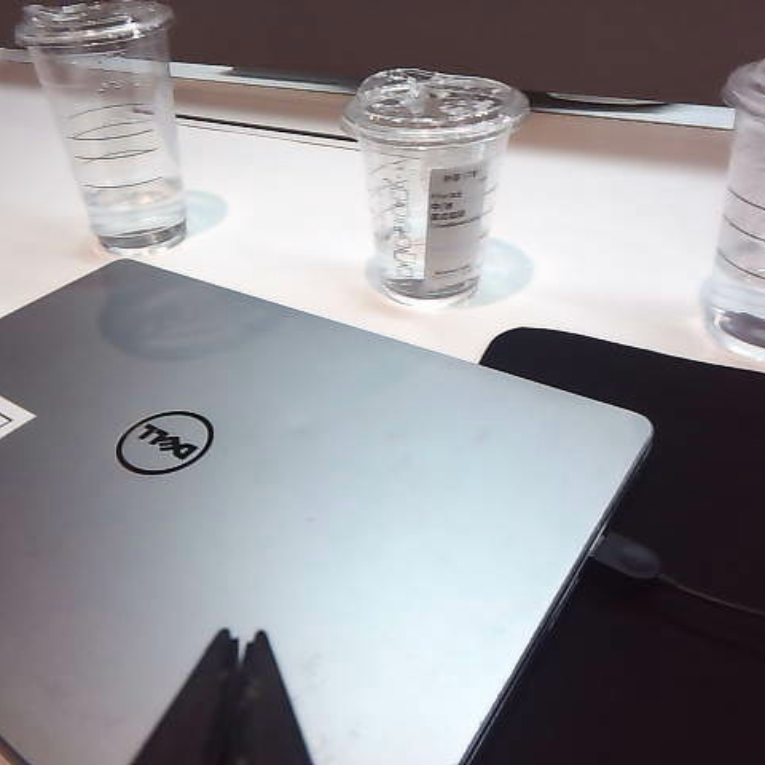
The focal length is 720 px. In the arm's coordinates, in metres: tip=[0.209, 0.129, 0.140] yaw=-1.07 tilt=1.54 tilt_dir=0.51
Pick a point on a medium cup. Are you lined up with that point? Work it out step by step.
Medium cup: at (434, 131)
Where the gripper would land if it went straight down: below the image
Offset right in the image ≈ 0.059 m
Offset up in the image ≈ 0.298 m
Image right, in the arm's axes = (cos(yaw), sin(yaw)) = (cos(-1.07), sin(-1.07)) = (0.480, -0.877)
Image up, in the arm's axes = (-sin(yaw), cos(yaw)) = (0.877, 0.480)
Move = offset right * image right + offset up * image up = 0.059 * (0.480, -0.877) + 0.298 * (0.877, 0.480) = (0.290, 0.091) m
Target = tip + move = (0.209, 0.129) + (0.290, 0.091) = (0.499, 0.220) m
Distance to move = sqrt(0.290^2 + 0.091^2) = 0.304 m
Lined up (within 0.02 m)? 0.304 >= 0.02, so no
